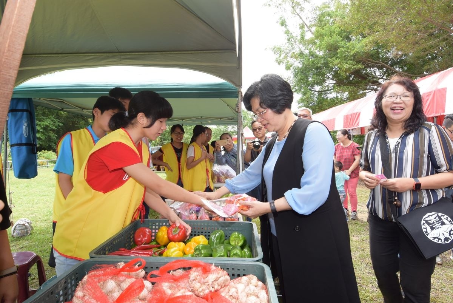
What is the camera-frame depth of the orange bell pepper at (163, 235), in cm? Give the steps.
Opposite edges: (163, 225), (163, 246)
True size across the view ≈ 16.4 cm
Size in the image = 246 − 225 = 21 px
Focal length ≈ 260 px
Distance = focal length × true size ÷ size in the image = 260 × 16.4 ÷ 21 = 203.0 cm
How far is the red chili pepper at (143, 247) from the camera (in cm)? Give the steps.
Opposite edges: (131, 249), (159, 245)
True size across the view ≈ 22.5 cm
Size in the image = √((159 − 131)² + (249 − 245)²) = 28 px
Distance = focal length × true size ÷ size in the image = 260 × 22.5 ÷ 28 = 208.9 cm
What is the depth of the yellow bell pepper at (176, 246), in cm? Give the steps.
Opposite edges: (166, 248), (185, 246)
True size across the view ≈ 13.7 cm
Size in the image = √((185 − 166)² + (248 − 246)²) = 19 px
Distance = focal length × true size ÷ size in the image = 260 × 13.7 ÷ 19 = 187.5 cm
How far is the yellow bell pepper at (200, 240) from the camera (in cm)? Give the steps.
Opposite edges: (190, 240), (207, 240)
True size across the view ≈ 13.7 cm
Size in the image = 207 − 190 = 17 px
Distance = focal length × true size ÷ size in the image = 260 × 13.7 ÷ 17 = 209.5 cm
